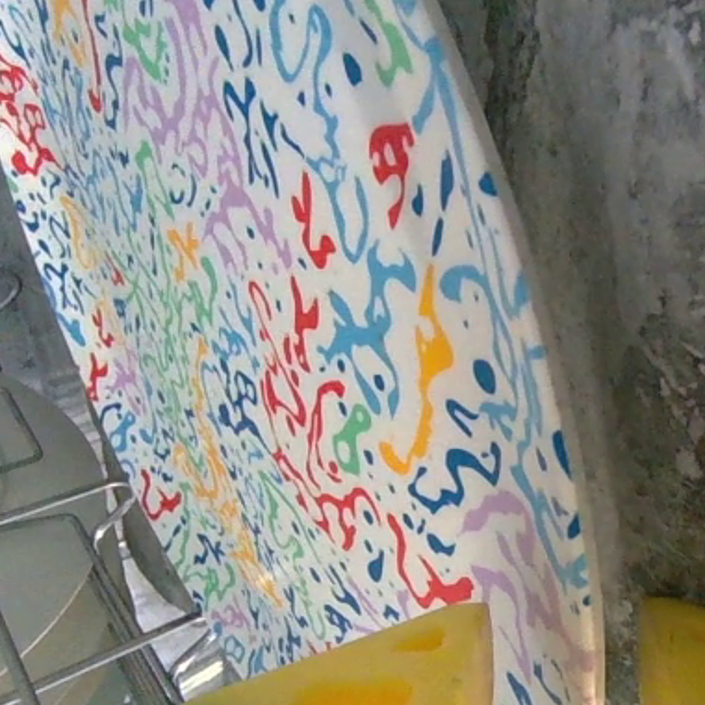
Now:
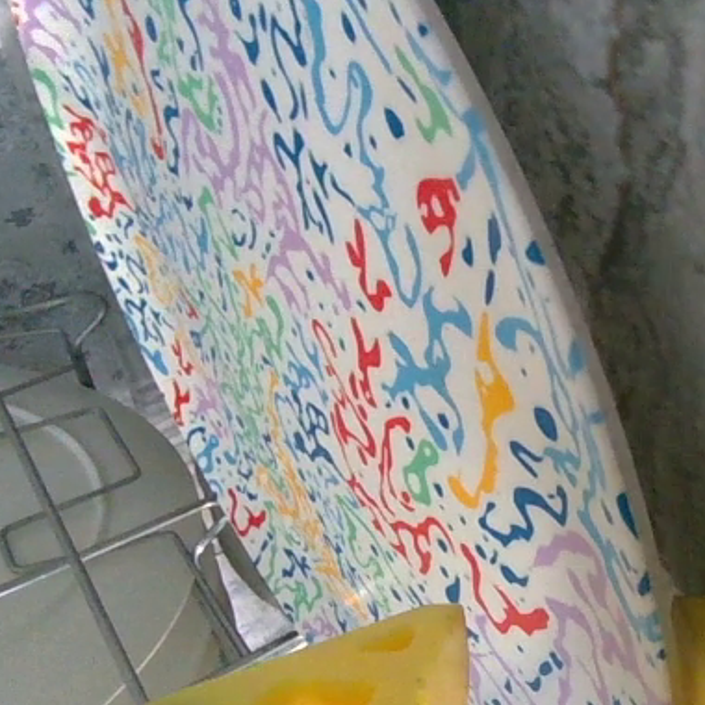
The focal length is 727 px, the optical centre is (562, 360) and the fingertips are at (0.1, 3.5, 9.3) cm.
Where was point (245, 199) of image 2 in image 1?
[187, 153]
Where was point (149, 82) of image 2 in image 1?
[92, 28]
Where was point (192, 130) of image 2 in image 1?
[135, 80]
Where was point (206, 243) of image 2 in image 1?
[140, 202]
